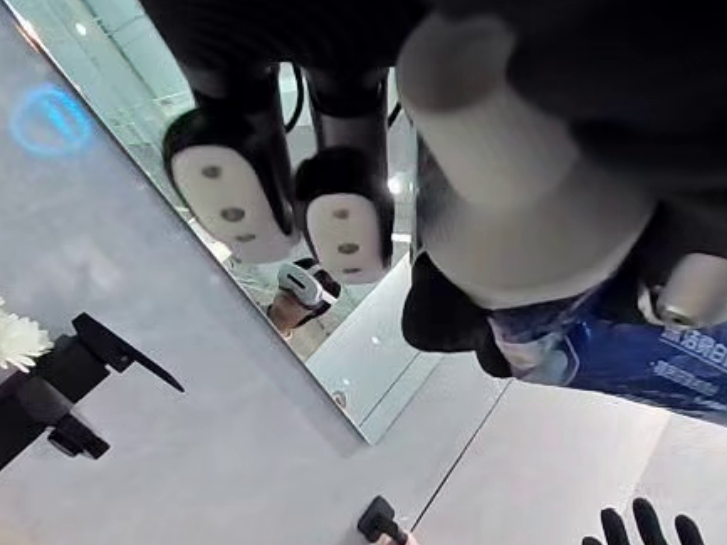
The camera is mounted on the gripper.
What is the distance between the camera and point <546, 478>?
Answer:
It's roughly 109.3 cm from the lens.
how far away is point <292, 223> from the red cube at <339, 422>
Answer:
This photo doesn't show any red cube.
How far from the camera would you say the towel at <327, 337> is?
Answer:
The camera can't see the towel from here.
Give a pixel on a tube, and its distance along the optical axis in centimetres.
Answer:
<687, 361>, 12.8 cm
